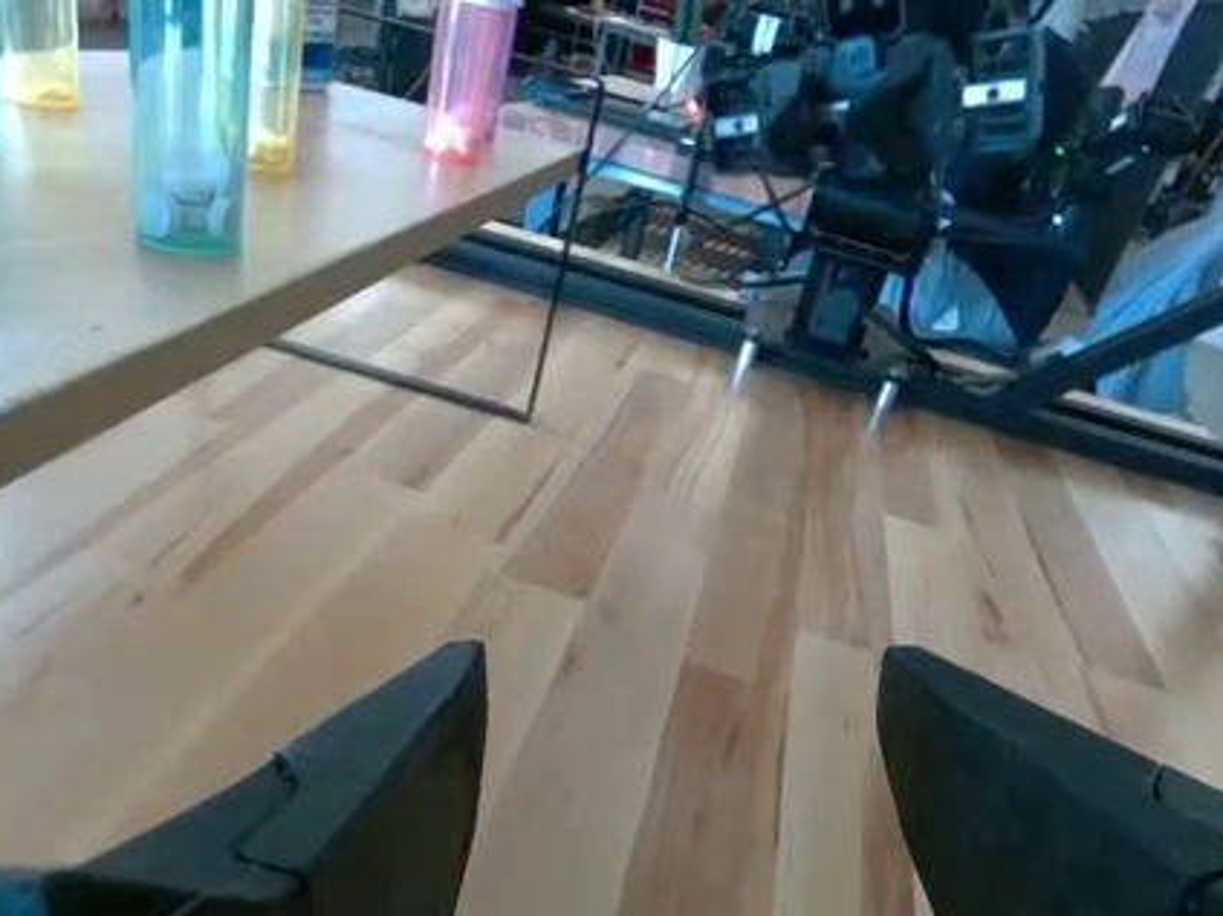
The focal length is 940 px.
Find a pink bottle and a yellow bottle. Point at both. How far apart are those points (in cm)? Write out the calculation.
Pink bottle: pixel (472, 56), depth ~ 34.1 cm
Yellow bottle: pixel (36, 88), depth ~ 28.9 cm
Offset in the image plane ~ 13.3 cm
Depth offset = 34.1 - 28.9 = 5.2 cm
Straight-line distance = sqrt(offset in the image plane**2 + depth offset**2) = sqrt(13.3**2 + 5.2**2) = 14.3 cm
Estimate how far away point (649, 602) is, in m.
0.397
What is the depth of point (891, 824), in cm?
31.5
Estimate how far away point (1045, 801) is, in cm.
7.4
